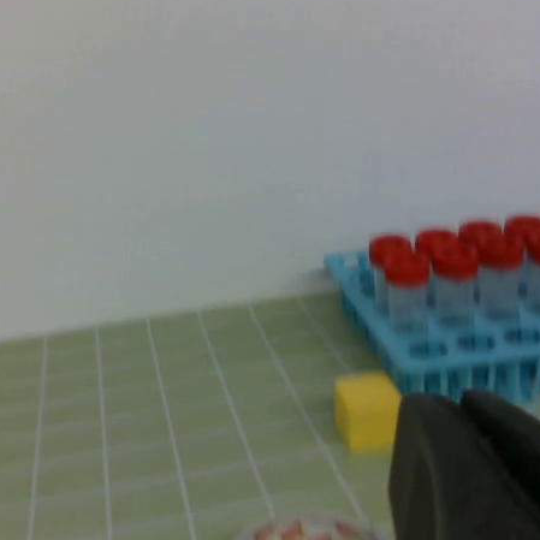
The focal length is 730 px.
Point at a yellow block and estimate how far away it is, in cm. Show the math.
Pixel: (367, 410)
Opposite edges: (367, 372), (367, 452)
Apparent size = 452 - 372 = 80 px
Real size ≈ 5.7 cm
Distance = focal length * real size / apparent size = 730 * 5.7 / 80 = 52.0 cm
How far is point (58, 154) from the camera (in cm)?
65.8
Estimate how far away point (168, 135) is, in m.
0.651
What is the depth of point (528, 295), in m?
0.555
